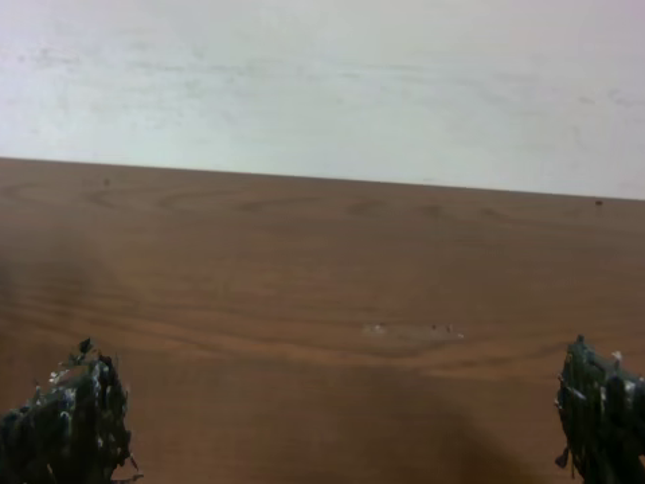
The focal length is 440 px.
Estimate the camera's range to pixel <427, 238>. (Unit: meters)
~0.484 meters
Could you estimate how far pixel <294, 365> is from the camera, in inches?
~12.7 inches
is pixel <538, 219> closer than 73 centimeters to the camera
yep
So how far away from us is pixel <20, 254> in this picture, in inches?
~17.2 inches
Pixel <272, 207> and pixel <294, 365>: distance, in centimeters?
~25.5 centimeters
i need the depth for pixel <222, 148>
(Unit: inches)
~23.9 inches
